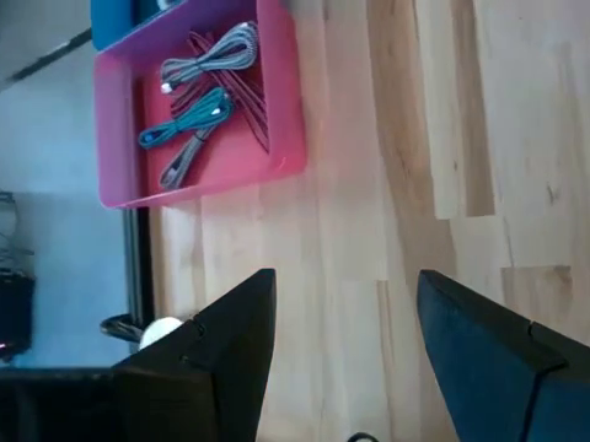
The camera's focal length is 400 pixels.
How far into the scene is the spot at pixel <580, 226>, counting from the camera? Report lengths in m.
0.260 meters
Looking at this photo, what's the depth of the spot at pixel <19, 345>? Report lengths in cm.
238.7 centimeters
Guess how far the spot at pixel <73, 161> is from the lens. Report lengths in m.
2.242 meters
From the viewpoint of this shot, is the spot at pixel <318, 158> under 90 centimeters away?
yes
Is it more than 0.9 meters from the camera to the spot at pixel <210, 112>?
no
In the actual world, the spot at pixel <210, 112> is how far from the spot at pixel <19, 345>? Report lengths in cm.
264.1 centimeters
